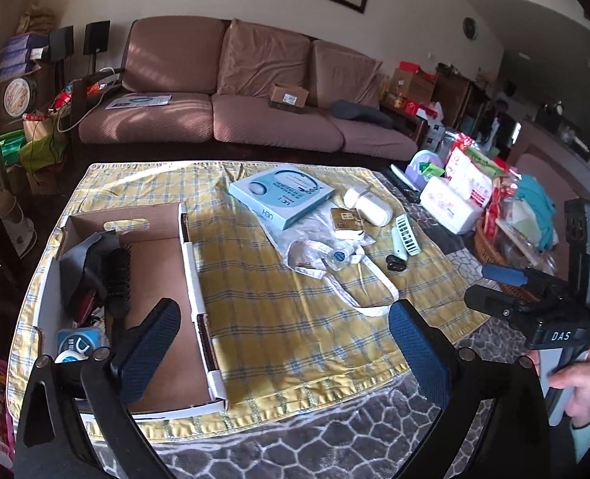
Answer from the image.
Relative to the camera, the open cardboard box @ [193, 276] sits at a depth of 23 centimeters.
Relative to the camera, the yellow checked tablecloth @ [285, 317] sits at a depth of 29 centimeters.
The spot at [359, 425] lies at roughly 21 centimeters from the camera.
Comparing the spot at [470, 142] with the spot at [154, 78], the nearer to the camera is the spot at [470, 142].
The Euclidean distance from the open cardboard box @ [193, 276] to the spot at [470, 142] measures 93 centimeters.
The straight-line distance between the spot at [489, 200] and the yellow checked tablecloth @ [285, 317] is 66 centimeters.
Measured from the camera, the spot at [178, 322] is 10 centimeters away.
